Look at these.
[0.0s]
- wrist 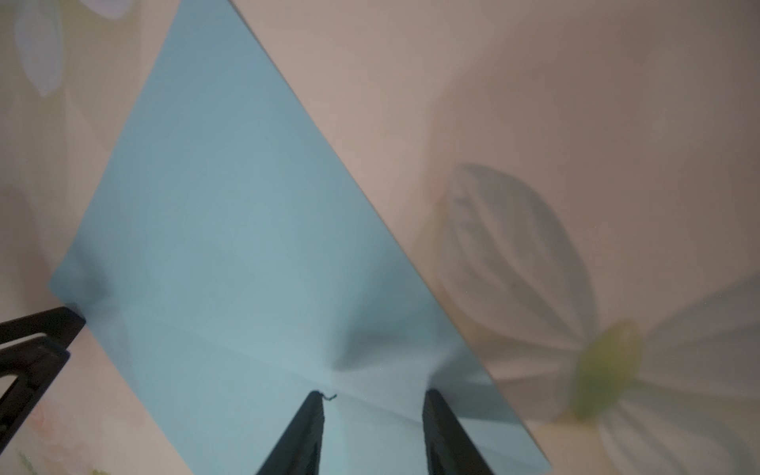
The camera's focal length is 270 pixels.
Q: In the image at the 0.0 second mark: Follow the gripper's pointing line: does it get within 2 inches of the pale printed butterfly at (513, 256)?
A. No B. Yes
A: A
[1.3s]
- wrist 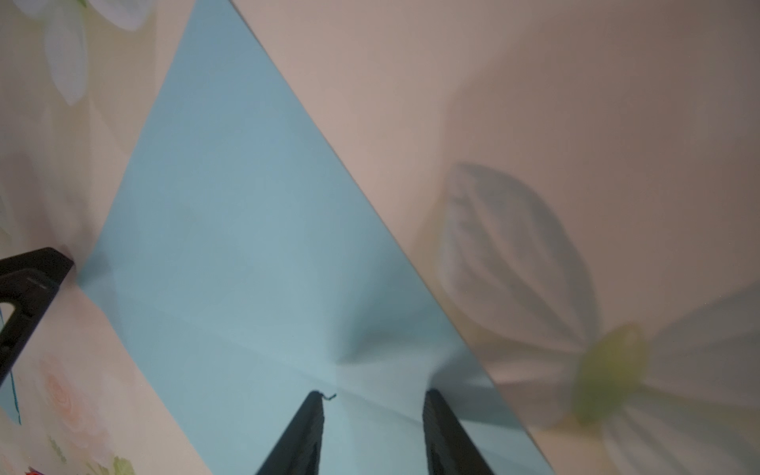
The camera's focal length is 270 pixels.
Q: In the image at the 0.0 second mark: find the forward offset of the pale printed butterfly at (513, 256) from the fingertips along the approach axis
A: 0.4 inches.
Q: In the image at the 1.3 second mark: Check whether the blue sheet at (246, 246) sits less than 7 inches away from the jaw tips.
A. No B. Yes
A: B
